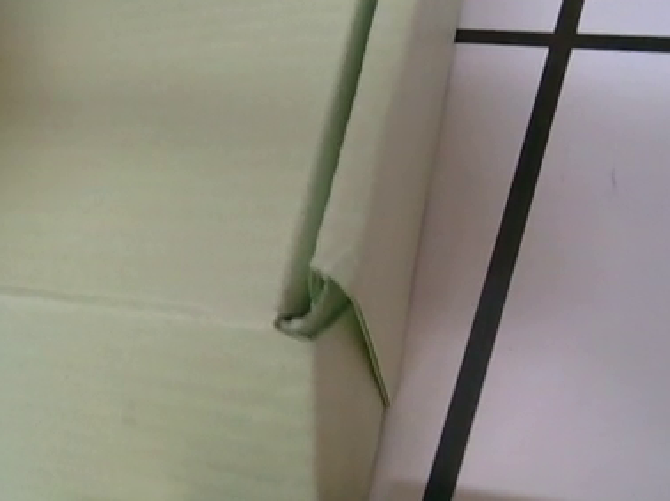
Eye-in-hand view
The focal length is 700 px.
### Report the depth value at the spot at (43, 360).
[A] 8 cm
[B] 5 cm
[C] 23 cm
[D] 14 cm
[A]

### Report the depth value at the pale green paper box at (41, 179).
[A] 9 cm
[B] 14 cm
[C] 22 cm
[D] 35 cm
[A]

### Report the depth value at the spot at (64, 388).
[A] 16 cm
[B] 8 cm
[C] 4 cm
[B]

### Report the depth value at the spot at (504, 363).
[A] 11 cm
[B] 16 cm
[A]

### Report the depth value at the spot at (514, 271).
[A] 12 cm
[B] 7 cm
[A]

